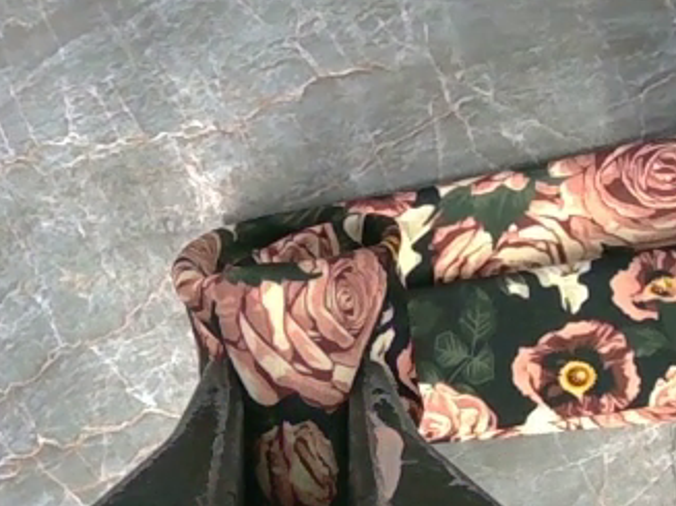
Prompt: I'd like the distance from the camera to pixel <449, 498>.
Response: 0.088 m, roughly.

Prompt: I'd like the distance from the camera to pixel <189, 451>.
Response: 0.102 m, roughly.

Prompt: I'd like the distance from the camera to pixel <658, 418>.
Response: 0.179 m, roughly.

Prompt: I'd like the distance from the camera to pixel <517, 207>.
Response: 0.177 m, roughly.

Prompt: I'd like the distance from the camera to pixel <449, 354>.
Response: 0.180 m, roughly.

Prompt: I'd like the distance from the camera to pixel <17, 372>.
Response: 0.192 m, roughly.

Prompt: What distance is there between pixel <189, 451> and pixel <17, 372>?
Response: About 0.104 m apart.

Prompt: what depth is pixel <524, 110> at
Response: Depth: 0.179 m.

